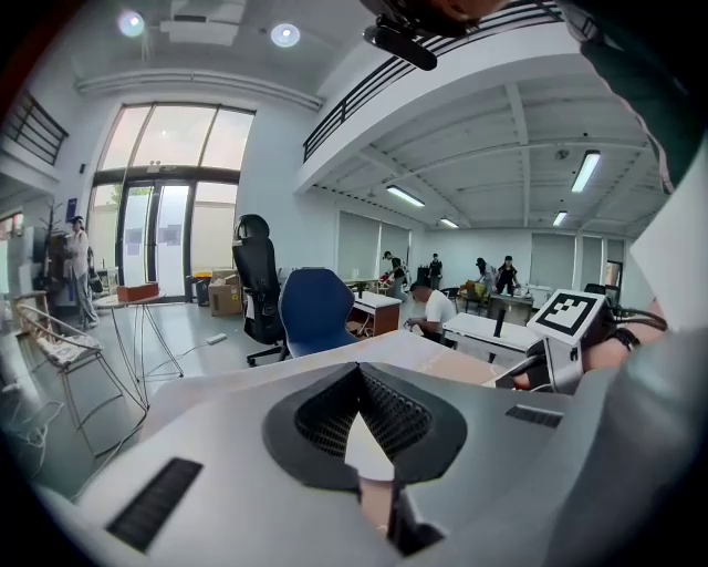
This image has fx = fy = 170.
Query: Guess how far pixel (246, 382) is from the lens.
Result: 235 mm.
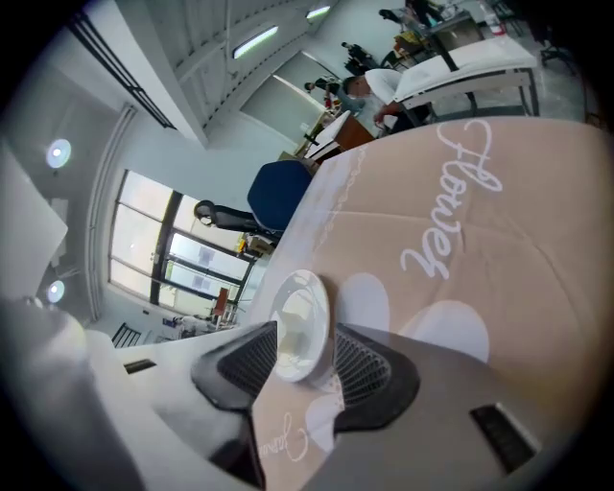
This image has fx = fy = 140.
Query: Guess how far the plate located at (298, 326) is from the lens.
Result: 183 mm.
